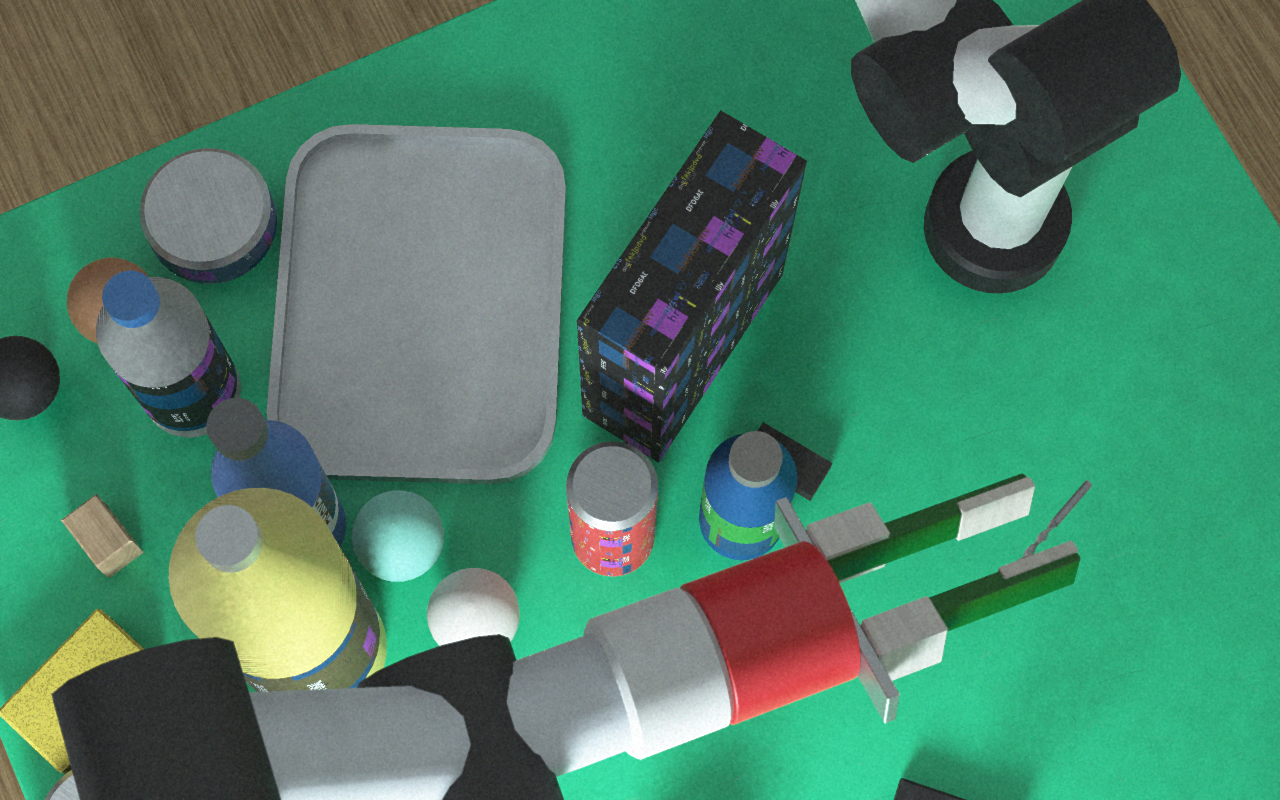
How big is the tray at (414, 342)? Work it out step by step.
Physical size ≈ 24.5 cm
Opposite edges: (409, 481), (423, 126)
Size in pixels = √((423 − 409)² + (481 − 126)²) = 355 px
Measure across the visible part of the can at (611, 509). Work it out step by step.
Physical size ≈ 5.0 cm
Opposite edges: (568, 509), (656, 509)
Size in pixels = 656 − 568 = 88 px
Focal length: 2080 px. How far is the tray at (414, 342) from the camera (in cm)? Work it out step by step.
Distance from the camera = focal length × physical size ÷ size in pixels = 2080 × 24.5 ÷ 355 = 143.5 cm
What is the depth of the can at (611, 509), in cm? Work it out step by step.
Distance from the camera = focal length × physical size ÷ size in pixels = 2080 × 5.0 ÷ 88 = 118.2 cm
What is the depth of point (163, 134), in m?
2.213
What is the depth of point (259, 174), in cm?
135.9
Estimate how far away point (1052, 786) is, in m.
1.281
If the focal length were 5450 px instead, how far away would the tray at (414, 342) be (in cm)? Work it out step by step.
Distance from the camera = focal length × physical size ÷ size in pixels = 5450 × 24.5 ÷ 355 = 376.1 cm
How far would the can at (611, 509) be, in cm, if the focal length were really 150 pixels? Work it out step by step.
Distance from the camera = focal length × physical size ÷ size in pixels = 150 × 5.0 ÷ 88 = 8.5 cm
